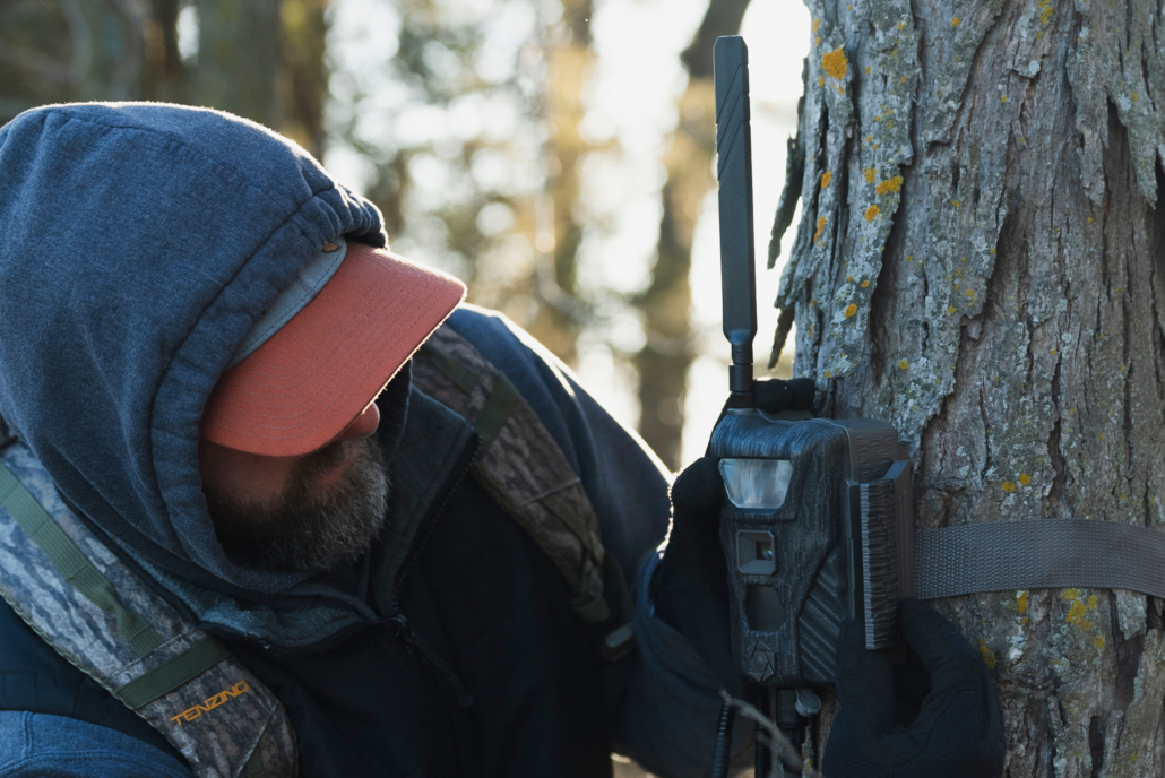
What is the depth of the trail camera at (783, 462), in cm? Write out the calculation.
Endpoints: (730, 36), (808, 693)
Real size ~ 33.6 cm
Size in pixels = sqrt((808 - 730)**2 + (693 - 36)**2) = 662 px
Focal length ~ 3470 px
Depth = focal length * real size / size in pixels = 3470 * 33.6 / 662 = 176.1 cm
